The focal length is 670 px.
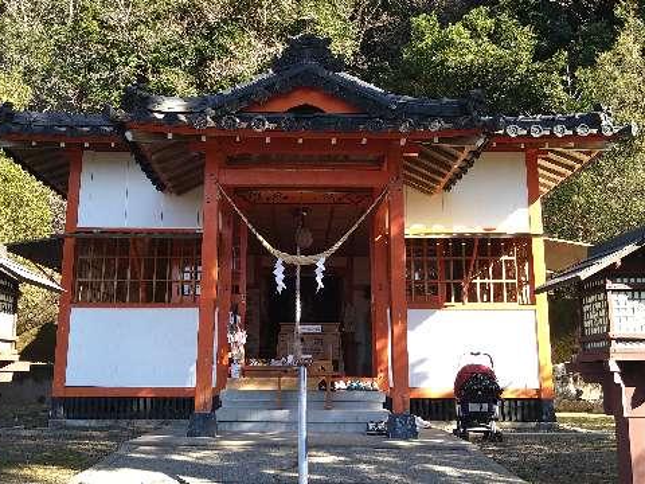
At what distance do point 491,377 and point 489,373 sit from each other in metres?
0.08

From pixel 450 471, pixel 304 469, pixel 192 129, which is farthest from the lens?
pixel 192 129

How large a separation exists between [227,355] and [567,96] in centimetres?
1766

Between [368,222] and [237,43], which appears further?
[237,43]

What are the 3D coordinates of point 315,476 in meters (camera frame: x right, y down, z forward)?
(-0.07, 2.32, 6.62)

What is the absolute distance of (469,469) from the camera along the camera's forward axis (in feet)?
23.2

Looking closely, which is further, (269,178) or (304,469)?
(269,178)

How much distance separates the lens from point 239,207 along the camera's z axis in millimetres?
12249

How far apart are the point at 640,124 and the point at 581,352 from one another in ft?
51.5

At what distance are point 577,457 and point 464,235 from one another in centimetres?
447

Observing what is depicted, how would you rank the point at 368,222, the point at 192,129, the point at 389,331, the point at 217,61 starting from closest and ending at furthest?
the point at 192,129
the point at 389,331
the point at 368,222
the point at 217,61

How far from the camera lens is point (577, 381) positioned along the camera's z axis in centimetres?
1595

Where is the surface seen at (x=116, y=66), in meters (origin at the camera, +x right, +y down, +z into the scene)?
(-8.61, -7.32, 27.66)

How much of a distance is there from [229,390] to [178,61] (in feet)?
66.4

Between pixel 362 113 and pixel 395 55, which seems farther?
pixel 395 55

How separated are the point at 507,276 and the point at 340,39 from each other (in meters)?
19.1

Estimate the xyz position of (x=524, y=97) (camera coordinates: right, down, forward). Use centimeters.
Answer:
(736, -526, 2458)

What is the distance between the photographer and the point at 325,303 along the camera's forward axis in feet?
58.1

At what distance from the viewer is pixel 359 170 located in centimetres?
1000

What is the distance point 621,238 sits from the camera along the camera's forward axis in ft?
18.2

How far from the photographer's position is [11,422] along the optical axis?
12.1 meters

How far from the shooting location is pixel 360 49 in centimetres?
3191

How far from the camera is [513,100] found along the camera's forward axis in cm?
2471
